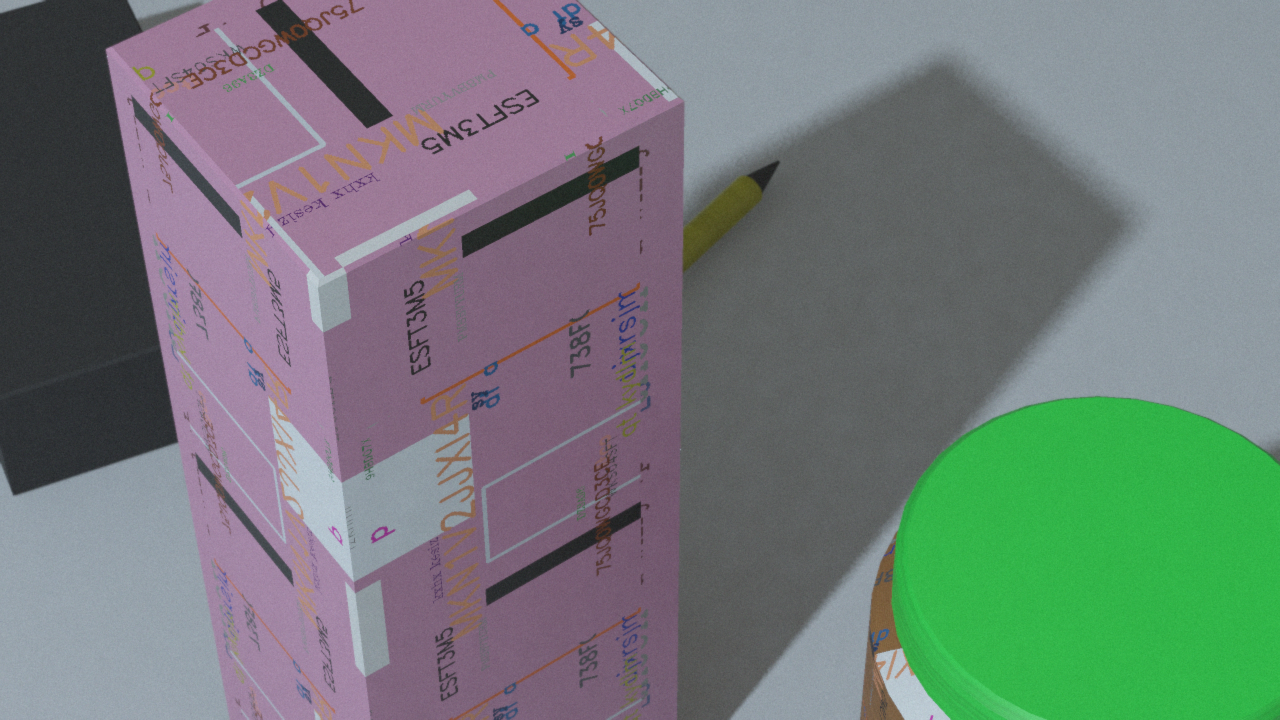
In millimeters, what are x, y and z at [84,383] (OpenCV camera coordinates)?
(-132, 6, 714)

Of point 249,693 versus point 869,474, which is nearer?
point 249,693

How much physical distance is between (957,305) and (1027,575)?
25.3 cm

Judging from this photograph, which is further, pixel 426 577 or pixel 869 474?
pixel 869 474

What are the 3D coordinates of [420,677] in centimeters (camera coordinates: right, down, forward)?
(-4.3, 6.2, 58.2)

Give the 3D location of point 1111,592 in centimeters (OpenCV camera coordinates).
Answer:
(8.2, 4.1, 52.4)

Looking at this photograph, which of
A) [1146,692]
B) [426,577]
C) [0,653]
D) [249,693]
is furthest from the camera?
[0,653]

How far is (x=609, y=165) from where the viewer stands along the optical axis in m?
0.515

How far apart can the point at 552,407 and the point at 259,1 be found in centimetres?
9.1

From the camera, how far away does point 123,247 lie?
737 millimetres

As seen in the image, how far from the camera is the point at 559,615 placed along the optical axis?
60.0cm

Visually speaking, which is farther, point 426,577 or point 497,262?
point 426,577

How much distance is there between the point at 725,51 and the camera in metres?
0.836

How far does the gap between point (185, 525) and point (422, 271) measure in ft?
0.794

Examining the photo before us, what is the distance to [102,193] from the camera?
0.749 meters

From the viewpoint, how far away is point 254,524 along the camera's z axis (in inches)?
23.11

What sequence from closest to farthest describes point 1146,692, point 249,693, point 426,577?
point 1146,692 < point 426,577 < point 249,693

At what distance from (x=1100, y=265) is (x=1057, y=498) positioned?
25.4 cm

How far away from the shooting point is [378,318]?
0.503 metres

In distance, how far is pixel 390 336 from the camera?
508 mm

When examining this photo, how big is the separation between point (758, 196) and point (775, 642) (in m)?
0.141

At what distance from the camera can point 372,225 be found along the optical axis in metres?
0.496

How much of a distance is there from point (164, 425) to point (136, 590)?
0.045 m
